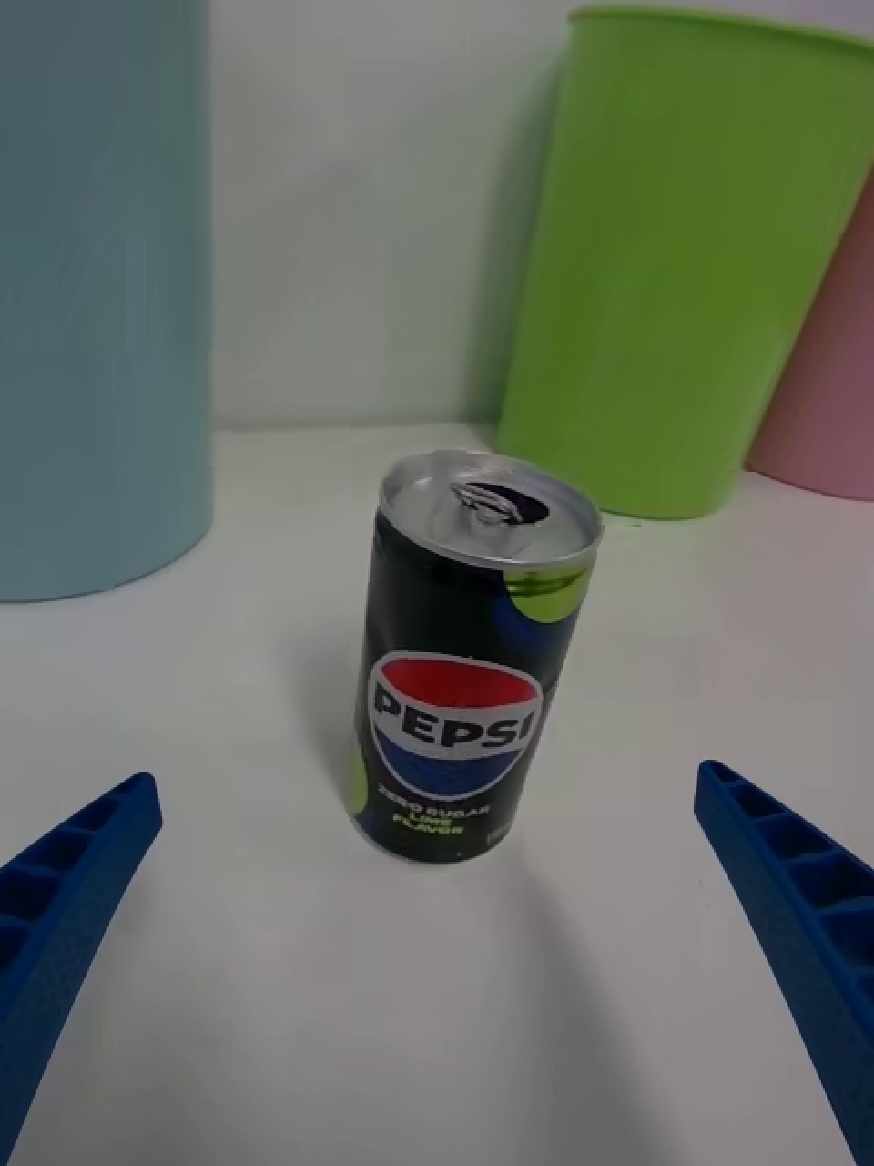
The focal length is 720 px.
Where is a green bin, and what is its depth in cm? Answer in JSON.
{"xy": [681, 255], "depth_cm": 32.6}
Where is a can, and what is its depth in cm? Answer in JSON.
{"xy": [468, 667], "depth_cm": 15.9}
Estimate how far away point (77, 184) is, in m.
0.20
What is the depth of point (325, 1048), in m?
0.16
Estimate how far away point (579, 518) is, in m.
0.17
